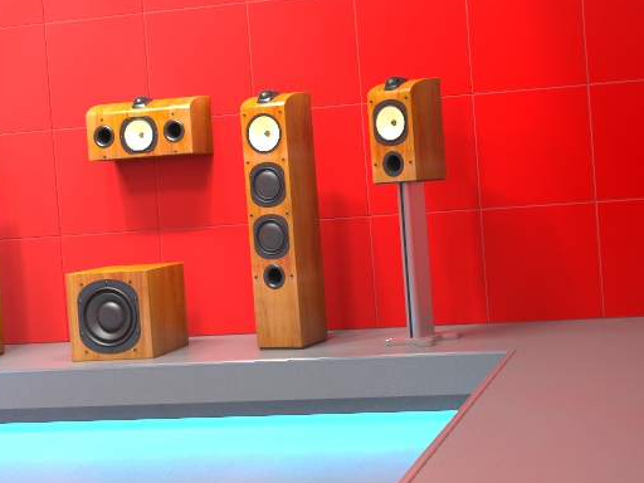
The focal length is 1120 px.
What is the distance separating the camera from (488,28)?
4.73 meters

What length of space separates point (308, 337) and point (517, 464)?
2.18 meters

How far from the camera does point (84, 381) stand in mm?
4523

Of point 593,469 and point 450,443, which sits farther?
point 450,443

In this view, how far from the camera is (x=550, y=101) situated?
4678 mm

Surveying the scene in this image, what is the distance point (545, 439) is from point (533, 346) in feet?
4.76

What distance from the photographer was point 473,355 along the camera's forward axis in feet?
13.3

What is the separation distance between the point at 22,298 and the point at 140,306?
3.60 ft

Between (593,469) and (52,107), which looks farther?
(52,107)

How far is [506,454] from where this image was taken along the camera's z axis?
254 centimetres

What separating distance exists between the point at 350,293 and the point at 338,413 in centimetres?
72

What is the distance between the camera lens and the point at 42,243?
5439 millimetres

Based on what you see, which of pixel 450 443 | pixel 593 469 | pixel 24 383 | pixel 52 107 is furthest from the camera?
pixel 52 107

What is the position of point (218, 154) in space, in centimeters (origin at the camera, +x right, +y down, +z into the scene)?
(-47, -40, 515)

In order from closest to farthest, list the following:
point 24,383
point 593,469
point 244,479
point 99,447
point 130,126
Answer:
point 593,469 → point 244,479 → point 99,447 → point 24,383 → point 130,126

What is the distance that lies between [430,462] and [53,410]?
2641 mm

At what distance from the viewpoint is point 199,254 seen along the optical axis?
5.20m

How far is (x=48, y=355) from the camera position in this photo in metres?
5.01

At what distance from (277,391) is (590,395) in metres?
1.50

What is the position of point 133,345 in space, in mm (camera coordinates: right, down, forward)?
(-753, 417, 4648)

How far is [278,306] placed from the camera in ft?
14.9

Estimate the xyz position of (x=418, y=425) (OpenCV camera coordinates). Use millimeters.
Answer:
(352, 671, 4082)

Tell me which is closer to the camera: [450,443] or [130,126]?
[450,443]
